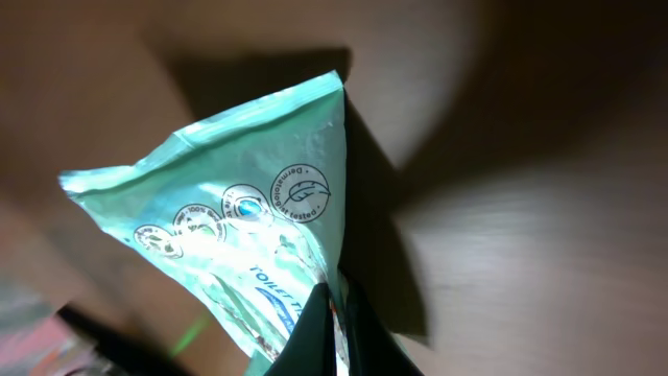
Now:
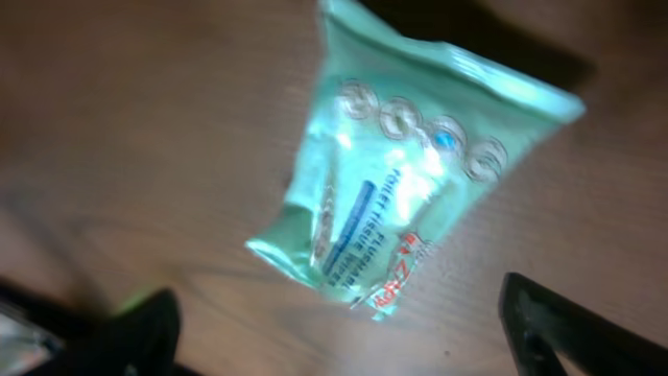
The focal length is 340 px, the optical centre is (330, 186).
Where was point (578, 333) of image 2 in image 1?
on the gripper
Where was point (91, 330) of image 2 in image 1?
[153, 361]
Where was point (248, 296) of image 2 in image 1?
hidden
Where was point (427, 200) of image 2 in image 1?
moved
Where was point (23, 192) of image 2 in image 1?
[65, 228]
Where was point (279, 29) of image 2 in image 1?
out of view
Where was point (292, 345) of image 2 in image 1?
out of view
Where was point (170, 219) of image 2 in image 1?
hidden
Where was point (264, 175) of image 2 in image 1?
hidden
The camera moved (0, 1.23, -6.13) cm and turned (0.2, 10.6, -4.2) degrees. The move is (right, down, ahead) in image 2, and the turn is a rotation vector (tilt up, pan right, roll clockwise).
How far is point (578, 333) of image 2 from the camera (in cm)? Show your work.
Match in image 1: it moves with the camera, so can't triangulate
Depth ≈ 6.6 cm
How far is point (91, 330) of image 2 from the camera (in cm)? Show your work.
Match in image 1: (153, 361)
Lens distortion: small
With the camera's turn undone = (153, 361) rotated by (-0.2, -10.6, 4.2) degrees = (48, 368)
Parallax in x = 48 - 91 = -43 px
Pixels from centre = 48 - 330 = -282 px
Depth = (focal length · move right - pixels from centre · move ahead) / parallax = (340 · 0 - (-282) · (-6.13)) / (-43) = (0 - 1728.66) / (-43) = -1728.66 / (-43) = 40.2 cm
